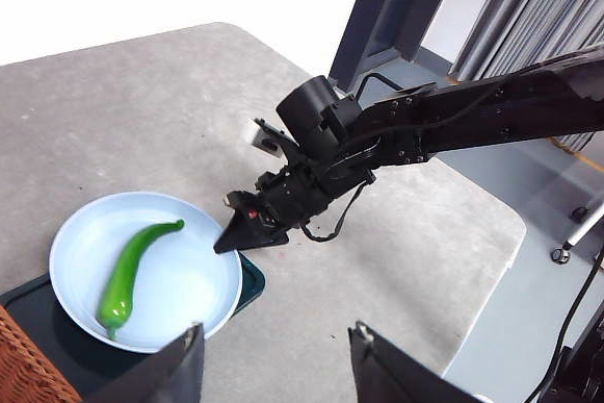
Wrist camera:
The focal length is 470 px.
How far forward must the end effector still travel before its fingertips draw even with the pepper at pixel column 131, row 272 in centimeters?
Answer: 36.7cm
How far forward must the end effector still travel before its fingertips draw even with the plate at pixel column 193, row 284 in centimeters?
Answer: 38.6cm
Compared with the jaws, is the plate at pixel column 193, row 284 on the left or the right?
Answer: Left
Operator check: the pepper at pixel column 131, row 272 left or right of TCP?
Answer: Left
